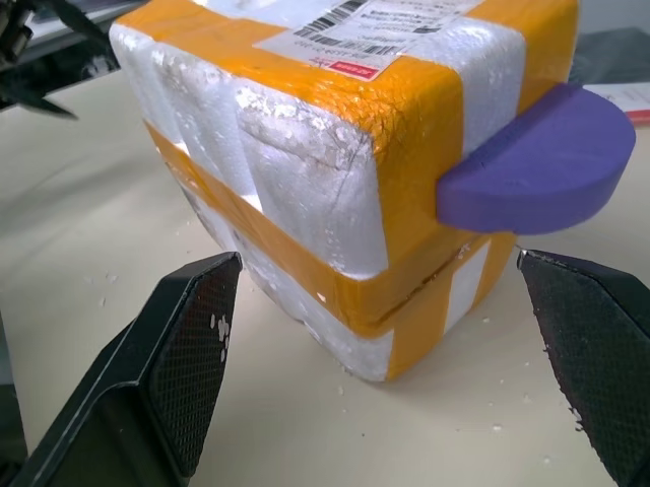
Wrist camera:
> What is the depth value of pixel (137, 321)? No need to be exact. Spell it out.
Sixty-six millimetres
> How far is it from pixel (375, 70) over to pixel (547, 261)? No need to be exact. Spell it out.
Seventy-two millimetres
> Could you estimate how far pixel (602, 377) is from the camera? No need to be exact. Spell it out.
Seventy-one millimetres
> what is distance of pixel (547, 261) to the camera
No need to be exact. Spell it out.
Ninety millimetres
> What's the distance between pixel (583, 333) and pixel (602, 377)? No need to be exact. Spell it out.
Nine millimetres
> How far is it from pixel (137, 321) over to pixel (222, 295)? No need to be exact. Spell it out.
Twenty-two millimetres
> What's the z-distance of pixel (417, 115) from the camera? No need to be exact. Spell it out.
One hundred nine millimetres
